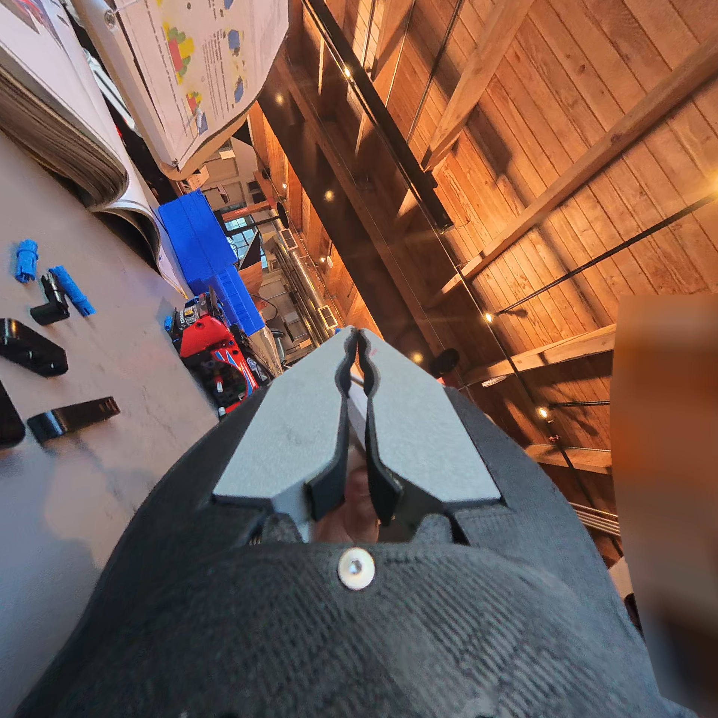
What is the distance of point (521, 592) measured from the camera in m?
0.05

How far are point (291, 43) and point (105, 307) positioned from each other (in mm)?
6658

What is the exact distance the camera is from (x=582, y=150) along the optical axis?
7.572 ft

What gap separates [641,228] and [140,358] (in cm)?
316.7

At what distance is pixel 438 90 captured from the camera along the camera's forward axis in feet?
10.30

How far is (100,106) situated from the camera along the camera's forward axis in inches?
9.97

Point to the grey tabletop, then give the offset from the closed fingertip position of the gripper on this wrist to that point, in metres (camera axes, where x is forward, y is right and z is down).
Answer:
(116, 349), offset (0.012, -0.132, 0.010)

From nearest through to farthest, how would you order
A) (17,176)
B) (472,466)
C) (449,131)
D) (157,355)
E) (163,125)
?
(472,466)
(17,176)
(157,355)
(163,125)
(449,131)

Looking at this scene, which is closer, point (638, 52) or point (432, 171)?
point (638, 52)

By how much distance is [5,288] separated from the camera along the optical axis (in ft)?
0.34

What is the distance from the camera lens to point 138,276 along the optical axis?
0.27m

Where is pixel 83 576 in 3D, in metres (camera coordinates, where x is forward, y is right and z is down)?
(0.082, -0.075, 0.059)

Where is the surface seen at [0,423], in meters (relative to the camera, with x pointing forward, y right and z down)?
(0.071, -0.084, 0.015)

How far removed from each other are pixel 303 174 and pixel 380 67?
1905 millimetres

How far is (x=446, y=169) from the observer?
350.0 centimetres

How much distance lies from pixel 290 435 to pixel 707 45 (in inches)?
106.90

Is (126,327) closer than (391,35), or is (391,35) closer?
(126,327)

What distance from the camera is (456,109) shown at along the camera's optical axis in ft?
9.12
